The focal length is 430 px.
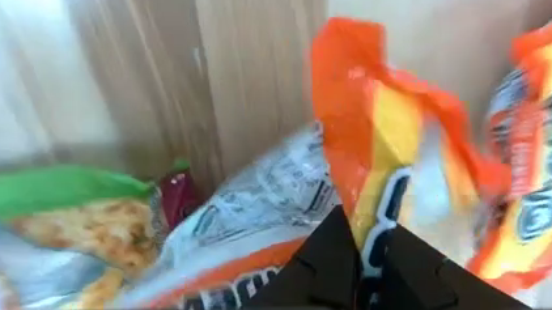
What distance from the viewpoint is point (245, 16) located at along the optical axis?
0.139 meters

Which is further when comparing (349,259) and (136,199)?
(136,199)

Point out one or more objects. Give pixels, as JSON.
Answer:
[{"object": "orange packet", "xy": [385, 148]}]

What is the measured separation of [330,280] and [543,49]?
0.119m

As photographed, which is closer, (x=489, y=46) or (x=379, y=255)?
(x=379, y=255)

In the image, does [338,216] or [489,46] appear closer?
[338,216]

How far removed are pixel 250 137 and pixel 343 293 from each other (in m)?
0.099

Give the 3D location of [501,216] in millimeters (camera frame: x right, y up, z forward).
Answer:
(91, -25, 162)

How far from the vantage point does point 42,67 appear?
133 millimetres

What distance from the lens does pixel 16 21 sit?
12.7cm

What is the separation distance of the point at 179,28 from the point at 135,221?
6.3 cm

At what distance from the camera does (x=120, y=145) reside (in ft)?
0.482

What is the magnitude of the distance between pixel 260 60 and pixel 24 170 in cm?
8.4

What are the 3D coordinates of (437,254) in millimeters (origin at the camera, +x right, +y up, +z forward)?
(29, -18, 74)

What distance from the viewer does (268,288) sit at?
65 millimetres

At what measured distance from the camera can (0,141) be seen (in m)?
0.139

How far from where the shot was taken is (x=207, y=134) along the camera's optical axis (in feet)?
0.498

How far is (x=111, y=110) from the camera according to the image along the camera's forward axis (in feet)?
0.465
